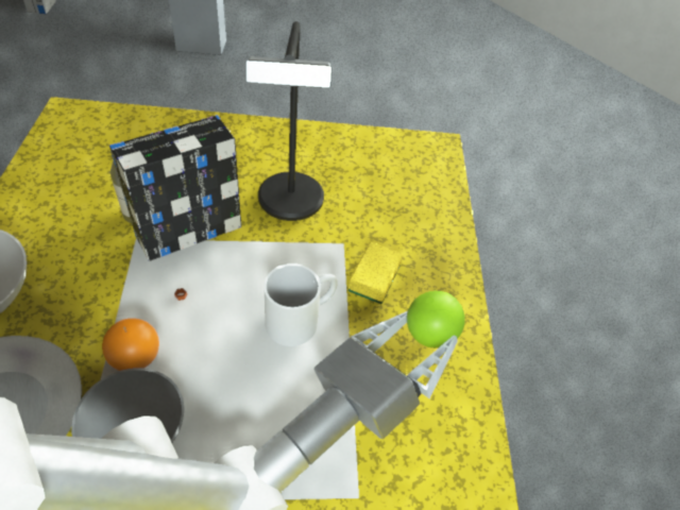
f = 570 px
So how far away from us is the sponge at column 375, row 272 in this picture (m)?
0.866
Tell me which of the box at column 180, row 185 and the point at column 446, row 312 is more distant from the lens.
box at column 180, row 185
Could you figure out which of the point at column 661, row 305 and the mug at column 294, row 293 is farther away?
point at column 661, row 305
